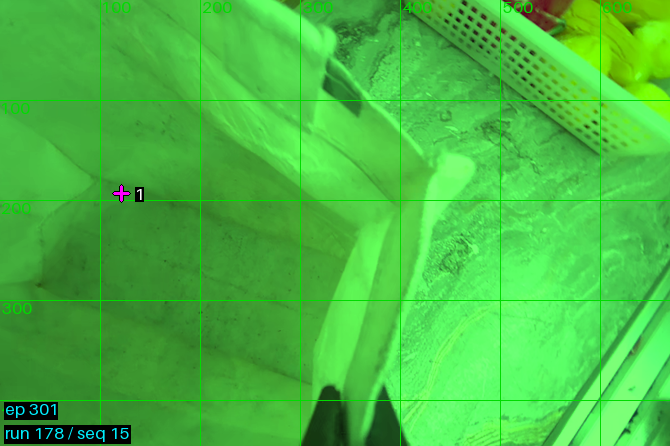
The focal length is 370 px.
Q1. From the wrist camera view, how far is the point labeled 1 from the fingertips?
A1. 30.5 centimetres

